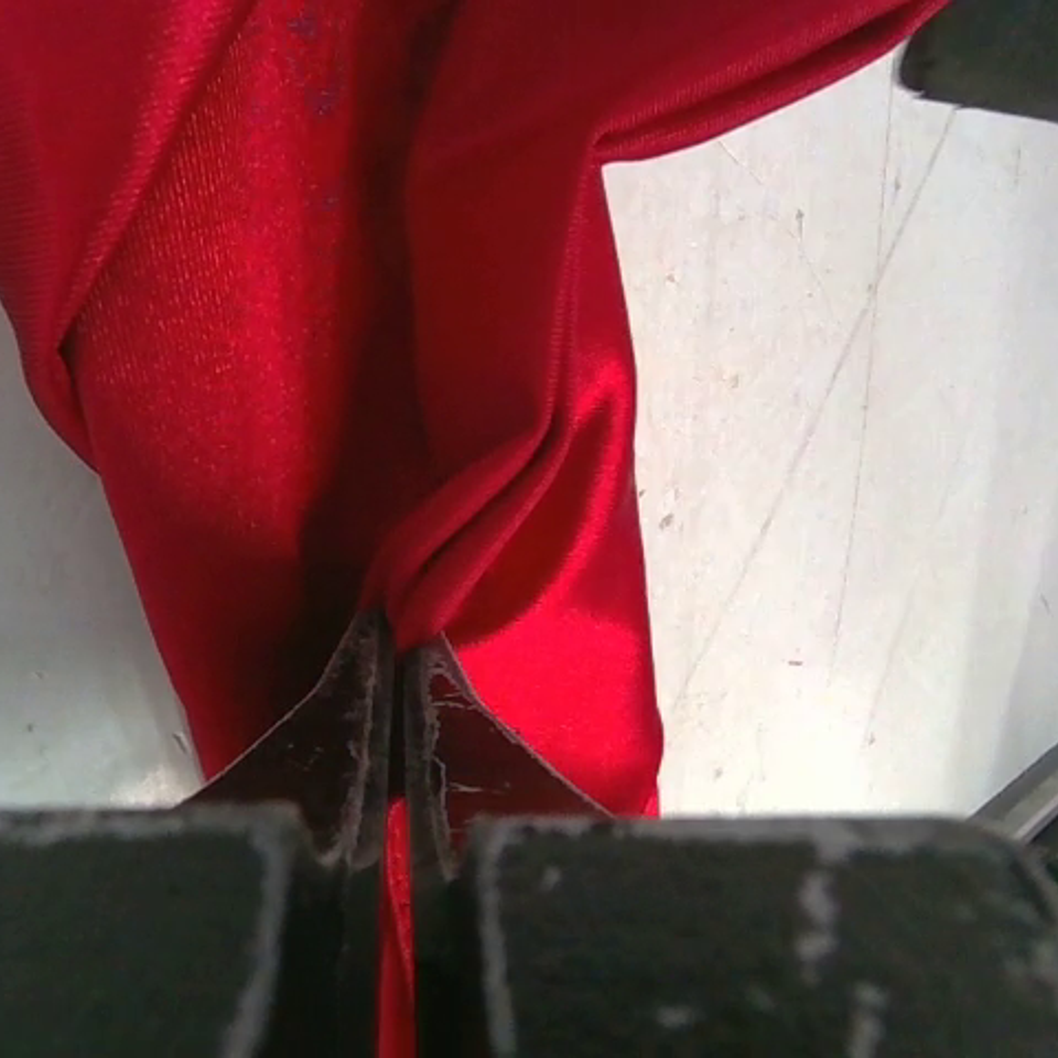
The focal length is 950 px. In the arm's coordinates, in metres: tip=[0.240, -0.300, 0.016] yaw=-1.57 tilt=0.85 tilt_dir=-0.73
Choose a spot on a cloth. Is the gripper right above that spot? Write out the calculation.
Cloth: at (276, 188)
Going straight down, the gripper lands at: (371, 628)
Gap right in the picture ≈ -0.018 m
Gap up in the picture ≈ 0.067 m
Picture right, in the arm's axes = (cos(yaw), sin(yaw)) = (cos(-1.57), sin(-1.57)) = (0.001, -1.000)
Picture up, in the arm's axes = (-sin(yaw), cos(yaw)) = (1.000, 0.001)
Move = gap right * picture right + gap up * picture up = -0.018 * (0.001, -1.000) + 0.067 * (1.000, 0.001) = (0.067, 0.018) m
New position = tip + move = (0.240, -0.300) + (0.067, 0.018) = (0.307, -0.282) m
Distance to move = sqrt(0.067^2 + 0.018^2) = 0.069 m
Lined up (within 0.02 m)? 0.069 >= 0.02, so no
